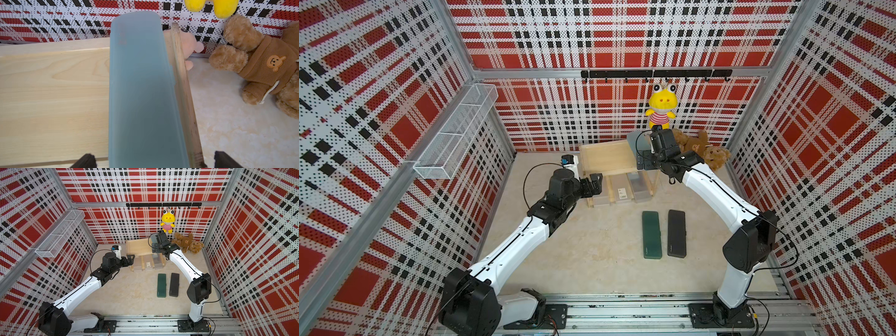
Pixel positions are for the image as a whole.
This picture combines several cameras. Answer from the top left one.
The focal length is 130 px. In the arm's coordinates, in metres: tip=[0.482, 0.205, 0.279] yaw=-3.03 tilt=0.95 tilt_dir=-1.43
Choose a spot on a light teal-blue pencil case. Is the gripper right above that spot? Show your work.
Light teal-blue pencil case: at (143, 106)
Spot straight below the gripper: (154, 163)
Offset right in the picture ≈ -0.014 m
Offset up in the picture ≈ 0.054 m
Picture right, in the arm's axes = (cos(yaw), sin(yaw)) = (cos(-3.03), sin(-3.03)) = (-0.994, -0.111)
Picture up, in the arm's axes = (-sin(yaw), cos(yaw)) = (0.111, -0.994)
Move = offset right × picture right + offset up × picture up = -0.014 × (-0.994, -0.111) + 0.054 × (0.111, -0.994) = (0.020, -0.052) m
Goal = tip + move = (0.482, 0.205) + (0.020, -0.052) = (0.502, 0.153) m
Distance to move = √(0.020² + (-0.052)²) = 0.056 m
Lined up (within 0.02 m)? 0.056 ≥ 0.02, so no
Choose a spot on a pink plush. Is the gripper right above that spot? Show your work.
Pink plush: at (186, 43)
Spot straight below the gripper: (154, 163)
Offset right in the picture ≈ 0.088 m
Offset up in the picture ≈ 0.284 m
Picture right, in the arm's axes = (cos(yaw), sin(yaw)) = (cos(-3.03), sin(-3.03)) = (-0.994, -0.111)
Picture up, in the arm's axes = (-sin(yaw), cos(yaw)) = (0.111, -0.994)
Move = offset right × picture right + offset up × picture up = 0.088 × (-0.994, -0.111) + 0.284 × (0.111, -0.994) = (-0.056, -0.292) m
Goal = tip + move = (0.482, 0.205) + (-0.056, -0.292) = (0.426, -0.087) m
Distance to move = √((-0.056)² + (-0.292)²) = 0.297 m
Lined up (within 0.02 m)? 0.297 ≥ 0.02, so no
